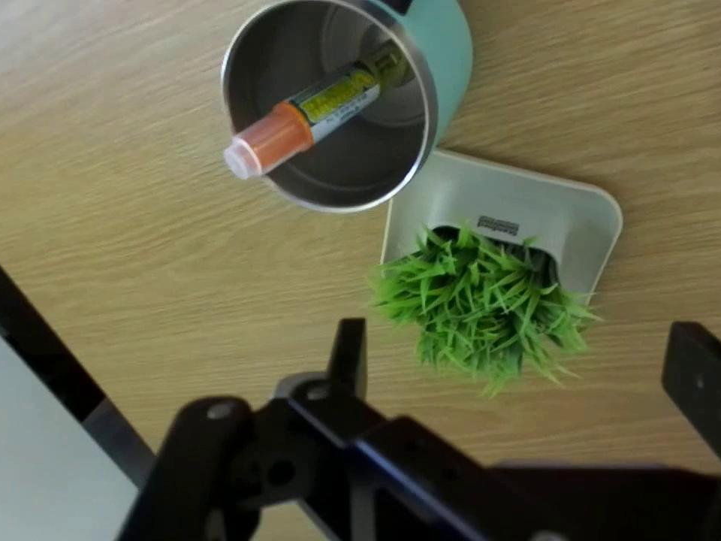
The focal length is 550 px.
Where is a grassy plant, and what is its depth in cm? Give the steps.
Location: (471, 288)
Edge pixels: (425, 363), (549, 257)
Apparent size = sqrt((549 - 425)^2 + (363 - 257)^2) = 163 px
Actual size: about 9.5 cm
Distance = focal length * actual size / apparent size = 550 * 9.5 / 163 = 32.1 cm
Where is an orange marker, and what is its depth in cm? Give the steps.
Location: (307, 117)
Edge pixels: (304, 90), (329, 133)
Apparent size = sqrt((329 - 304)^2 + (133 - 90)^2) = 50 px
Actual size: about 2.1 cm
Distance = focal length * actual size / apparent size = 550 * 2.1 / 50 = 23.1 cm
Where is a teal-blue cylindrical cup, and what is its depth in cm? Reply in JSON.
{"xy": [300, 38], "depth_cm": 27.8}
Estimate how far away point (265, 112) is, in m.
0.256
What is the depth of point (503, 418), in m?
0.457
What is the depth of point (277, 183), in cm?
25.1
